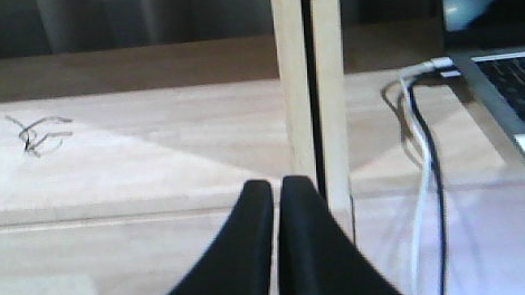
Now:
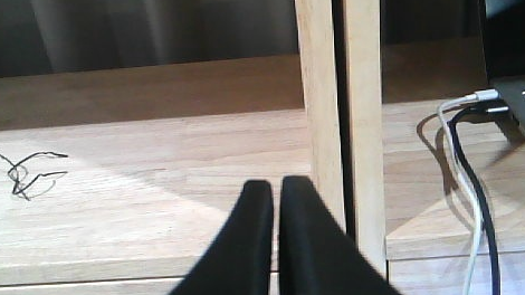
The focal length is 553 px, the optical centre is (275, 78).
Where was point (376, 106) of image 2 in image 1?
[339, 63]
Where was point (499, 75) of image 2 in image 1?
[454, 46]
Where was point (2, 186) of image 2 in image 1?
[15, 145]
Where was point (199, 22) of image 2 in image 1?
[188, 8]
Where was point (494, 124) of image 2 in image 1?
[447, 86]
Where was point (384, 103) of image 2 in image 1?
[352, 71]
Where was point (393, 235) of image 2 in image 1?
[356, 174]
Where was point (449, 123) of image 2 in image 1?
[408, 86]
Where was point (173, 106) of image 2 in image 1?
[166, 79]
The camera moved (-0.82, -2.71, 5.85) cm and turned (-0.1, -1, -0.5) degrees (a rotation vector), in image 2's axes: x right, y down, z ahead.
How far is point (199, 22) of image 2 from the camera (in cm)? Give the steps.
In image 1: (188, 8)
Lens distortion: small
Corrected for the turn = (188, 8) rotated by (0.1, 1, 0.5) degrees = (198, 6)
Disparity in y = 6 - 22 = -16 px
Pixels from centre = 6 - 78 = -72 px
Depth = (focal length * move down - pixels from centre * move ahead) / disparity = (553 * (-2.71) - (-72) * 5.85) / (-16) = (-1498.63 - (-421.2)) / (-16) = -1077.43 / (-16) = 67.3 cm
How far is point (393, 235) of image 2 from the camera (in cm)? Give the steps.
In image 1: (356, 174)
Lens distortion: small
Corrected for the turn = (356, 174) rotated by (0.1, 1, 0.5) degrees = (365, 174)
Disparity in y = 174 - 235 = -61 px
Pixels from centre = 174 - 78 = 96 px
Depth = (focal length * move down - pixels from centre * move ahead) / disparity = (553 * (-2.71) - 96 * 5.85) / (-61) = (-1498.63 - 561.6) / (-61) = -2060.23 / (-61) = 33.8 cm
